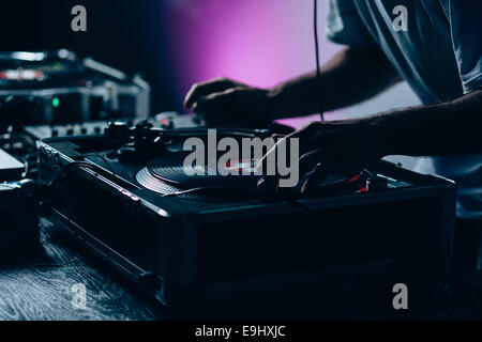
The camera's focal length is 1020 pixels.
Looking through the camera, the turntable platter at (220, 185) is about 1.4 m away.
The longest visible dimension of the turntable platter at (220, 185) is 0.3 m.
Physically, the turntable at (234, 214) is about 0.6 m in length.
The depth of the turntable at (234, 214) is 1.3 m.
